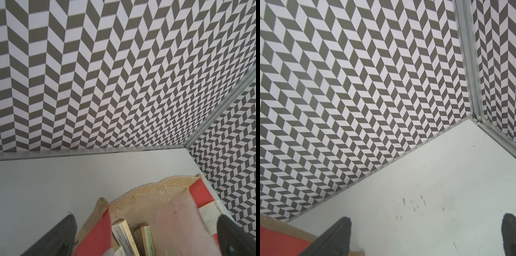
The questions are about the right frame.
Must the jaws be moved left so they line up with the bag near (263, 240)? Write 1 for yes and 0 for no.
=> 1
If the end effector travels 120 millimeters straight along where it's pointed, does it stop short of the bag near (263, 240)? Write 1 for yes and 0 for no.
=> 0
